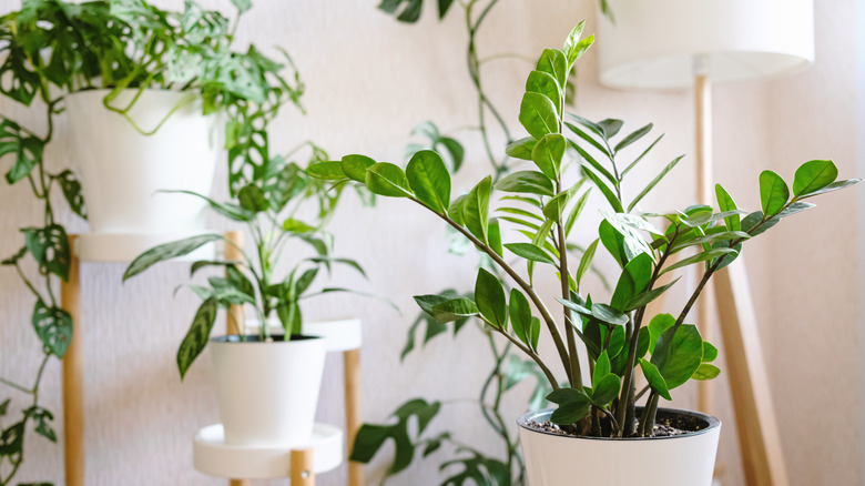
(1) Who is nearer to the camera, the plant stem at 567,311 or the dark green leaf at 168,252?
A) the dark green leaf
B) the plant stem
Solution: B
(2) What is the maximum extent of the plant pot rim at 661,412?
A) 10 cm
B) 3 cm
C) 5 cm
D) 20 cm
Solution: D
